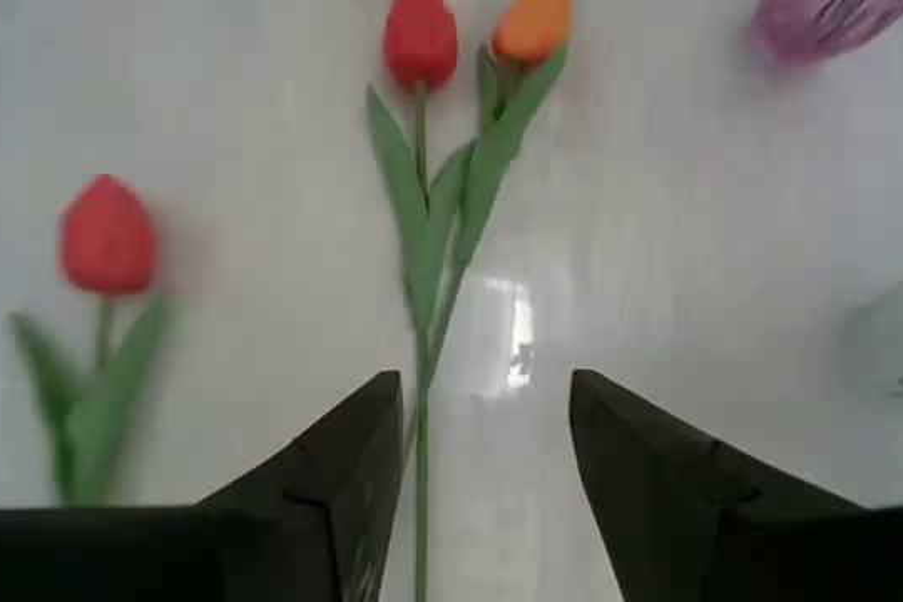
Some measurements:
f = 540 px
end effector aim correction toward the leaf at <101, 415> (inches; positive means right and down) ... -5.8, 2.5
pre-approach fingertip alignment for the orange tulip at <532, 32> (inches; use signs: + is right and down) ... 1.3, -3.4
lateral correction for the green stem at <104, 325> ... left
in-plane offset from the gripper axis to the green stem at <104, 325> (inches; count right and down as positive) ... -6.1, 1.4
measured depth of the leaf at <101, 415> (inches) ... 8.6
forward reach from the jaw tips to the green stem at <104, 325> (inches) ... 4.7
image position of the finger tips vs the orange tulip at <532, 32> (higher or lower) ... lower
